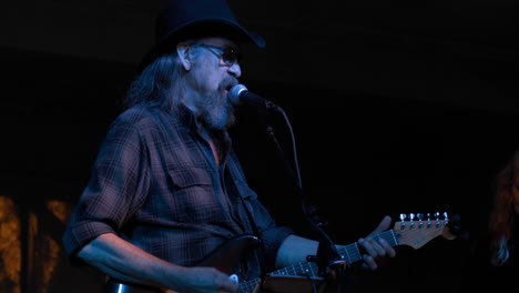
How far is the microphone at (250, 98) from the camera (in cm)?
636.1
